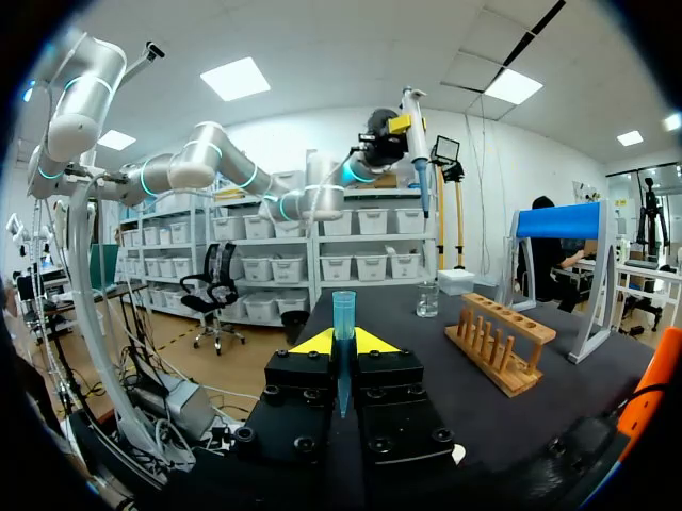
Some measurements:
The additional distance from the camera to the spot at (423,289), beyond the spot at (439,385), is 0.9 feet.
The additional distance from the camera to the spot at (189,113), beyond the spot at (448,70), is 1.3 feet.
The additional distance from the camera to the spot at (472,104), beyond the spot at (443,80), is 1.2 feet.
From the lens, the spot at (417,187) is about 6.6 feet away.
